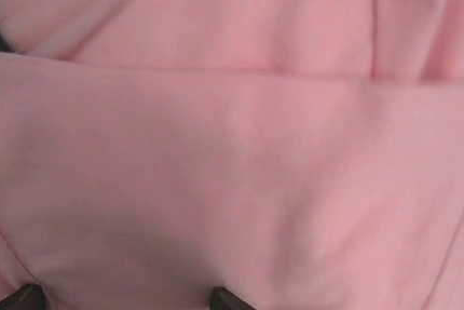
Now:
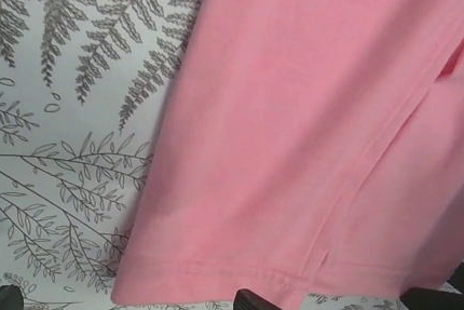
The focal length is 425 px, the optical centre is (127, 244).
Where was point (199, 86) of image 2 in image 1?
out of view
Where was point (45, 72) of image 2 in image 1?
out of view
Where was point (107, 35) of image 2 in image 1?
out of view
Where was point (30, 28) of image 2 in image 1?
out of view
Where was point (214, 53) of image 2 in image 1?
out of view
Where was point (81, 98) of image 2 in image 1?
out of view
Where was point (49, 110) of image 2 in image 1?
out of view
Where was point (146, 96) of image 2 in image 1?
out of view
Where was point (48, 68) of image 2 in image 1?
out of view
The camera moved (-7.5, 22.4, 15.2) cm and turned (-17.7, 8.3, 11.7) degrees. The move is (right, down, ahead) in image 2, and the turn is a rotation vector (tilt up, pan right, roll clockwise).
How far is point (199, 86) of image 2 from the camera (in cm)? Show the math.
In image 1: out of view, so can't triangulate
Depth ~ 15.2 cm
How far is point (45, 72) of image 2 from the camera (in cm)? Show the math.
In image 1: out of view, so can't triangulate
Depth ~ 13.6 cm
